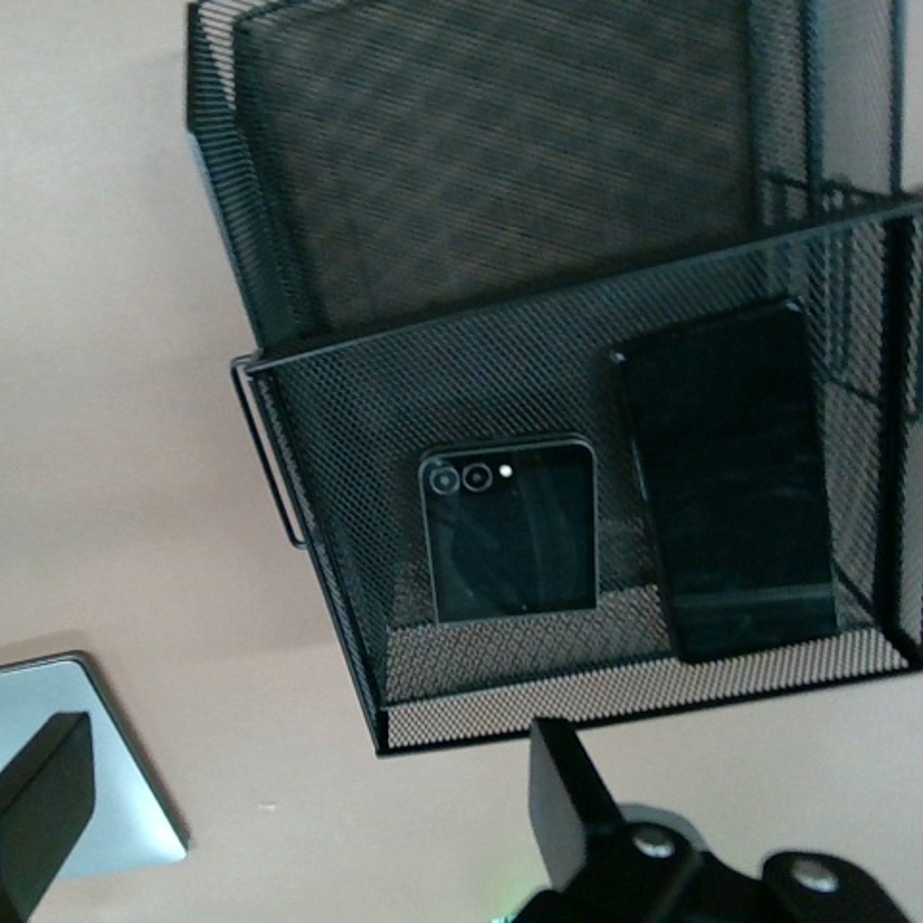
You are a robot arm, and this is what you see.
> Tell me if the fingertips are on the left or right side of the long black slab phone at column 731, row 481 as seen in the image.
Left
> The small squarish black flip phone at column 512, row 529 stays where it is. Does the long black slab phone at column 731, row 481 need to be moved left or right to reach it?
Left
